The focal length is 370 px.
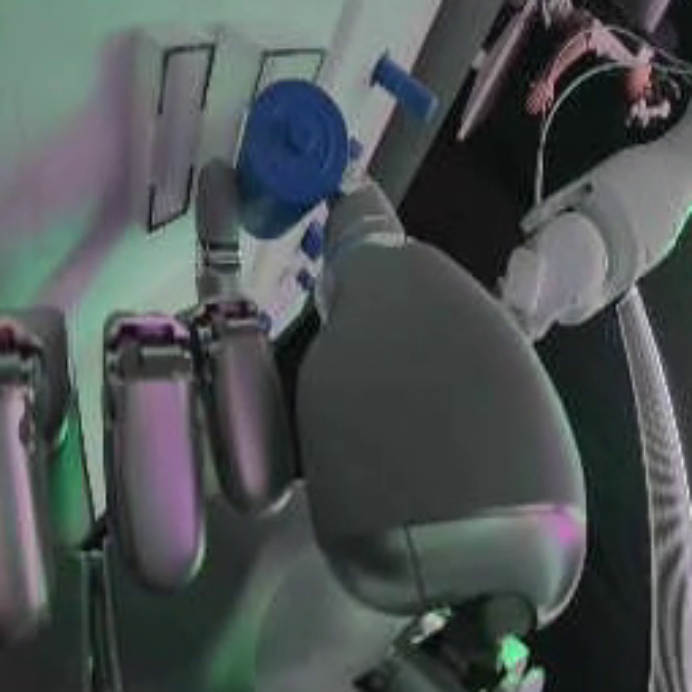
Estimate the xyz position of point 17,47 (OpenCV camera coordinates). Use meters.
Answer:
(-0.070, -0.050, 0.045)

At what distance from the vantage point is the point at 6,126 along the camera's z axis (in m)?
0.054

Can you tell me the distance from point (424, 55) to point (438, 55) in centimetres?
5.5

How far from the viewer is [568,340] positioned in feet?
6.798

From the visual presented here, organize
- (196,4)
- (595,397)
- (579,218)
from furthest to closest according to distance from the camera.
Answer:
(595,397)
(579,218)
(196,4)

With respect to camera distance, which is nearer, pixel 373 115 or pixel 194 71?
pixel 194 71

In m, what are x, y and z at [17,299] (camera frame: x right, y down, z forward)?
(-0.103, -0.008, 0.085)

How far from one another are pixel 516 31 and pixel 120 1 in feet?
5.812

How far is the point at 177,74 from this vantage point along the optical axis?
7.9 centimetres

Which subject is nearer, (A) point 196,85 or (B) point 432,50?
(A) point 196,85

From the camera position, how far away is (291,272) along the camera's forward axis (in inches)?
12.56

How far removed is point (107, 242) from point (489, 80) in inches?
71.27

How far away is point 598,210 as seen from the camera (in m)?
0.319

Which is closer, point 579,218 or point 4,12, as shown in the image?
point 4,12

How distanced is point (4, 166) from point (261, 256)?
0.182 metres

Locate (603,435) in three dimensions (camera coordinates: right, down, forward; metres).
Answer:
(1.463, 0.446, 1.820)

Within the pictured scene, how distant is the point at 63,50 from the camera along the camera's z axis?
56 millimetres

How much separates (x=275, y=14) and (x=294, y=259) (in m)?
0.198

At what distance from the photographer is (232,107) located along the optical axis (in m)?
0.102

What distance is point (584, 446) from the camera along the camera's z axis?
165.7cm

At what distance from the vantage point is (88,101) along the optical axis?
0.070 metres

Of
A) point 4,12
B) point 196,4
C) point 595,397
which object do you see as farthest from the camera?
point 595,397
